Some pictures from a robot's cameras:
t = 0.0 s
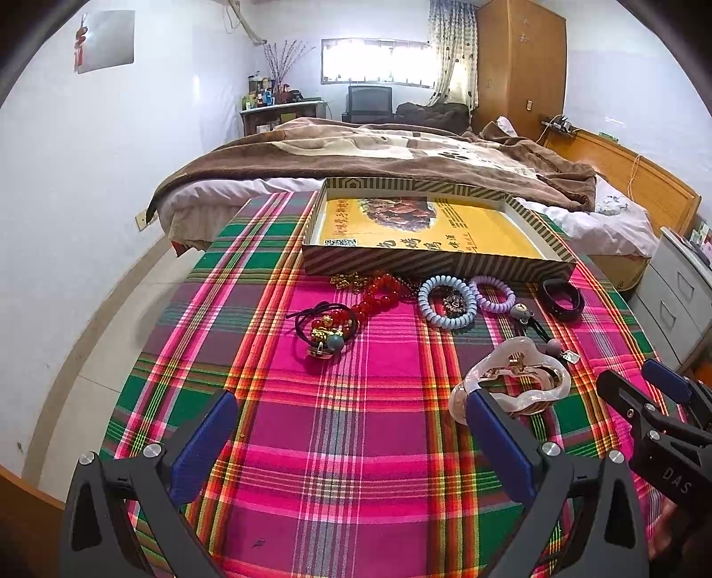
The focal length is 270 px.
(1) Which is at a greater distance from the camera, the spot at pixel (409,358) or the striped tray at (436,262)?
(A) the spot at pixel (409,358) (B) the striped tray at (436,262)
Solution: B
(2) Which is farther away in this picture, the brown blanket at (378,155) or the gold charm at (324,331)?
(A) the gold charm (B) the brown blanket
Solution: B
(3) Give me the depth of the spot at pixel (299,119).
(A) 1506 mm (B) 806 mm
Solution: A
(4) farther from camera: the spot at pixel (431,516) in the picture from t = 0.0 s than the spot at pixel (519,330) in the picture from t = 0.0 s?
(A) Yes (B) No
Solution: B
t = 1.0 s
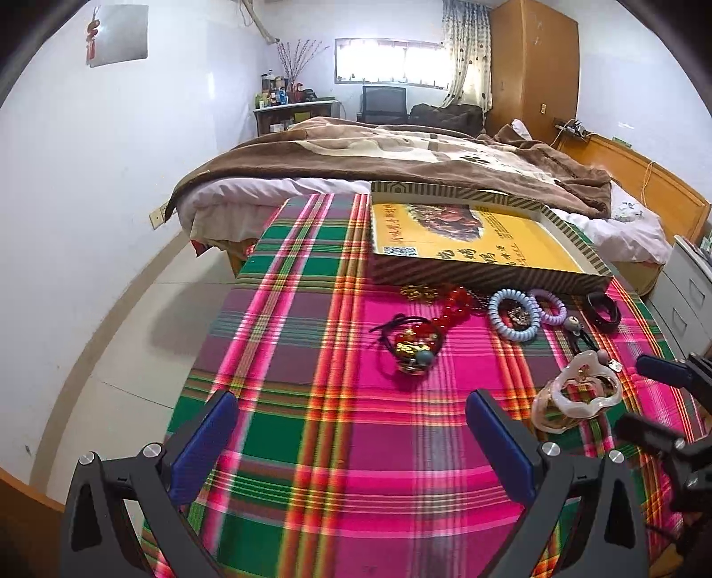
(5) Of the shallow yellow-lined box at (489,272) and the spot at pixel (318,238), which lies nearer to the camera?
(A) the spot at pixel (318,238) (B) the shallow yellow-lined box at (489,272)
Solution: B
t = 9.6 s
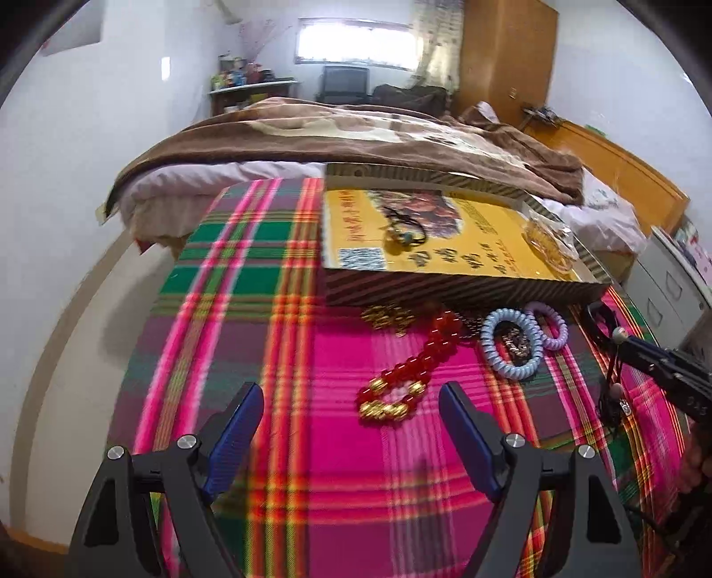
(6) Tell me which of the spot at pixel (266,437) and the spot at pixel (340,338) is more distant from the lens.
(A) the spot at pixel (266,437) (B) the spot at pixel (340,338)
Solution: B
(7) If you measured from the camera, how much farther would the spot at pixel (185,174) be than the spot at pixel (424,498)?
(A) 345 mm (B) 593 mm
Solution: A
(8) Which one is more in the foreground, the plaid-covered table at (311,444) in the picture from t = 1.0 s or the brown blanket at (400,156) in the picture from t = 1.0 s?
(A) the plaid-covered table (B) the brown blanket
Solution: A
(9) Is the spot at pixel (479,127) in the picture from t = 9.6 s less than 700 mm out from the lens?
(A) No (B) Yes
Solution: A
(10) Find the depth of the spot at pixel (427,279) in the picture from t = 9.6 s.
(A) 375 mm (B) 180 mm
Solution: B
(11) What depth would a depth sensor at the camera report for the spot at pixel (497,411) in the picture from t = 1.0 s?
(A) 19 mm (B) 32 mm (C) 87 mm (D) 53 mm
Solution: C
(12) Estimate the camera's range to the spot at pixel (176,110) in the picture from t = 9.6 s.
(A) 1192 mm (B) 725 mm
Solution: A
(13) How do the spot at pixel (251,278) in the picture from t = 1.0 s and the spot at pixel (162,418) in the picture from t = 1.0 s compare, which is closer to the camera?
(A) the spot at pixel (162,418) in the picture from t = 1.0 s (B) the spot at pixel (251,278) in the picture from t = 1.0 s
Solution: B
